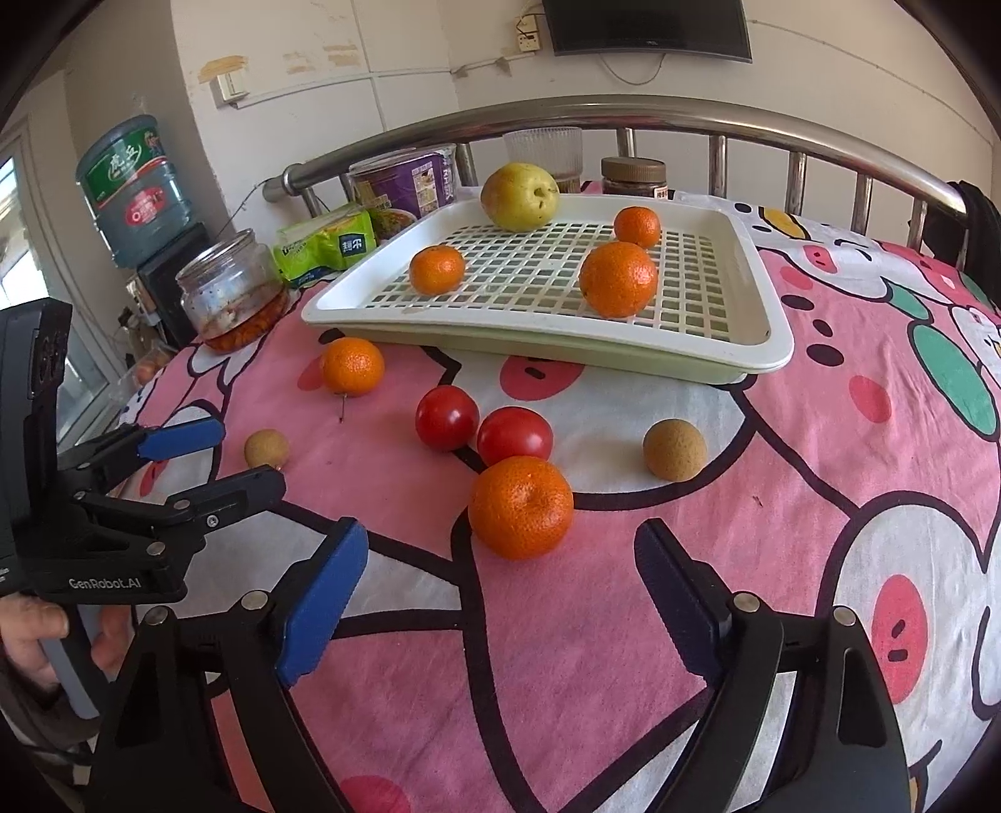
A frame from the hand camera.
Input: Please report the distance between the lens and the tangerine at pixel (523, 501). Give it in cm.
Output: 12.4 cm
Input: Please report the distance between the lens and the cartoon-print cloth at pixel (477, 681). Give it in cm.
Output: 10.8 cm
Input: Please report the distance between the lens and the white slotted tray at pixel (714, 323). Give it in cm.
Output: 20.0 cm
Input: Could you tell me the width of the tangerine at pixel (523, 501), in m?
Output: 0.036 m
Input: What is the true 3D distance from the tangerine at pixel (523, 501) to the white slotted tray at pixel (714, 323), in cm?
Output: 16.6 cm
